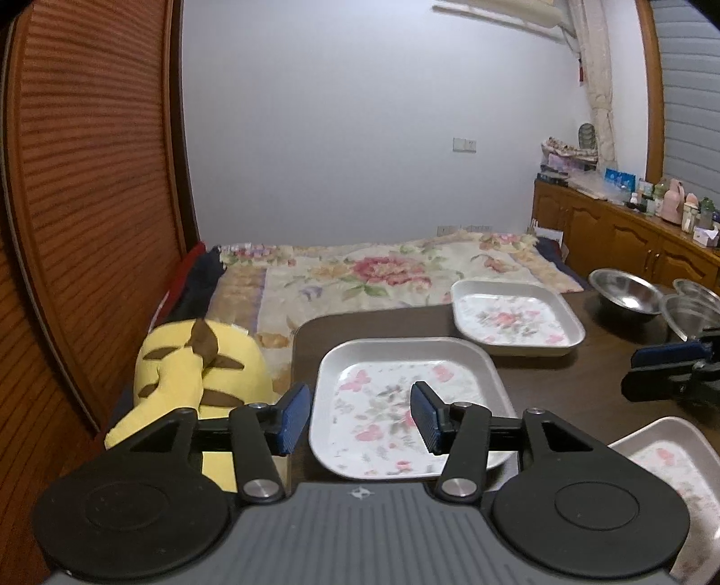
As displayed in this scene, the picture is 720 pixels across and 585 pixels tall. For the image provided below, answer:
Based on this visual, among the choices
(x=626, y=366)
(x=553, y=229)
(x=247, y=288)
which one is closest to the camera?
(x=626, y=366)

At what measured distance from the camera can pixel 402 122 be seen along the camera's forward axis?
6.135 ft

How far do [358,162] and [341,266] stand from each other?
1.058 m

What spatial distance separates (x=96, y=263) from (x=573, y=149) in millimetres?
2602

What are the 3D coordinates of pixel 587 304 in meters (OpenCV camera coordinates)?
(0.331, -0.012, 0.415)

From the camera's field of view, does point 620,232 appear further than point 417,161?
No

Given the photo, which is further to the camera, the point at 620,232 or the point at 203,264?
the point at 620,232

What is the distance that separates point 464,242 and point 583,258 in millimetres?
965

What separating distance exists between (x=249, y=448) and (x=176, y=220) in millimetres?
1184

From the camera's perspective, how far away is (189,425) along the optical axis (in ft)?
0.271

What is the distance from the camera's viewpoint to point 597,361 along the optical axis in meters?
0.302

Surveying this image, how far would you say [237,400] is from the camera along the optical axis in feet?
1.451

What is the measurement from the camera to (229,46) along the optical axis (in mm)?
1454

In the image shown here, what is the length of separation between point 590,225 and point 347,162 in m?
1.564

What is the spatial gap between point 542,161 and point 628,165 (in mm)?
689

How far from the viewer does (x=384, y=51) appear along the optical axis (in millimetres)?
1612

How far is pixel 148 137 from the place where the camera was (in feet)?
2.470

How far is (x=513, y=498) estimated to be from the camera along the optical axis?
5.3cm

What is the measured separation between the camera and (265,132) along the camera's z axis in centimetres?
179.5

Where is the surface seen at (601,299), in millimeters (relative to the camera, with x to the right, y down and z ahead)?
(330, -19, 379)

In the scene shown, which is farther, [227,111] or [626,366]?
[227,111]

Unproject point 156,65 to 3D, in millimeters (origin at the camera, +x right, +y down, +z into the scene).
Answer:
(-661, -788, 681)

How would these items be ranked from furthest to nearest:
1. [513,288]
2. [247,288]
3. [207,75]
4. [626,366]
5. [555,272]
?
1. [207,75]
2. [555,272]
3. [247,288]
4. [513,288]
5. [626,366]
